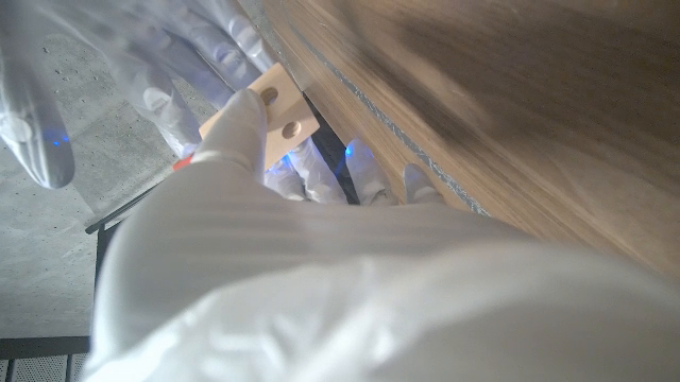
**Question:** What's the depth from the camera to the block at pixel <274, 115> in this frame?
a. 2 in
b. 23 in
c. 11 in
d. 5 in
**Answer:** d.

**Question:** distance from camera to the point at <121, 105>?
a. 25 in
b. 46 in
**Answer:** a.

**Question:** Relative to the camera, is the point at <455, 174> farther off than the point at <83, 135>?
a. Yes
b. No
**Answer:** b.

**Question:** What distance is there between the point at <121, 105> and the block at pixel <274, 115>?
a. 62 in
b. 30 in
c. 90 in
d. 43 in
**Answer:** b.

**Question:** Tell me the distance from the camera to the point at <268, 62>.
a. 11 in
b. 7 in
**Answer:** b.

